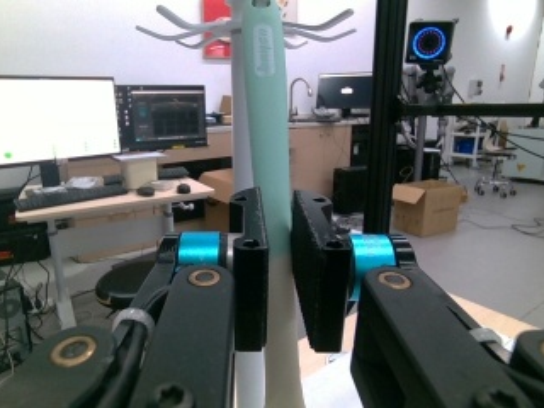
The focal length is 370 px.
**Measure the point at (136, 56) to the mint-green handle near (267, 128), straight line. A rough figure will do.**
~3.0m

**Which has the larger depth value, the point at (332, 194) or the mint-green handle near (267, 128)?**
the point at (332, 194)

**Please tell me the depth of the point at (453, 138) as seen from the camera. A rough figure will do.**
~5.6m

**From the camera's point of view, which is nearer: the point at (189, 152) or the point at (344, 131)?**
the point at (189, 152)

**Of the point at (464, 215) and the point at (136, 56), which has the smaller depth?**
the point at (136, 56)

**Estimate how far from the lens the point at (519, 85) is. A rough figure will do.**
~5.3m

